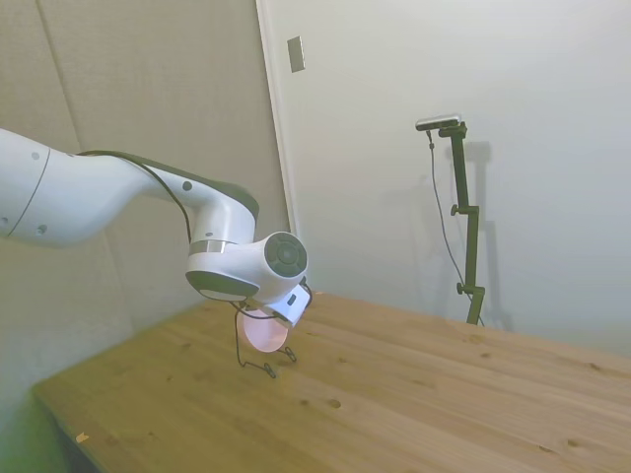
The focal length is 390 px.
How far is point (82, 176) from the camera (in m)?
0.429
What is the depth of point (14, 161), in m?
0.378
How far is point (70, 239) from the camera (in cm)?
43.4
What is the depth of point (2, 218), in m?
0.382
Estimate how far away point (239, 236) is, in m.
0.583
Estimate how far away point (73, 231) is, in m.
0.426
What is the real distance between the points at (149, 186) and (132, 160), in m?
0.040
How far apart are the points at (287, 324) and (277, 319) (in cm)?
2.3
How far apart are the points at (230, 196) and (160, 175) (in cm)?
10.9
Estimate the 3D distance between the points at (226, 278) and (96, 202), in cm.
19.5
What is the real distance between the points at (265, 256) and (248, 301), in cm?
16.1
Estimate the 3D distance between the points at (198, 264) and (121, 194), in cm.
14.1
